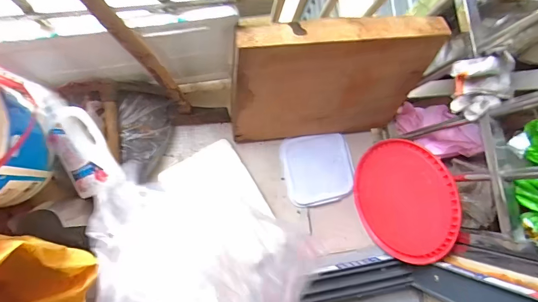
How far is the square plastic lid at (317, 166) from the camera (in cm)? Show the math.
Endpoints: (283, 170), (354, 170)
Actual span ≈ 19.8 cm
Apparent span = 354 - 283 = 71 px
Focal length ≈ 360 px
Depth = focal length · actual span / apparent span = 360 · 19.8 / 71 = 100.4 cm
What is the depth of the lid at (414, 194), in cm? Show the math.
Endpoints: (407, 139), (407, 263)
Actual span ≈ 30.2 cm
Apparent span = 263 - 139 = 124 px
Depth = focal length · actual span / apparent span = 360 · 30.2 / 124 = 87.7 cm
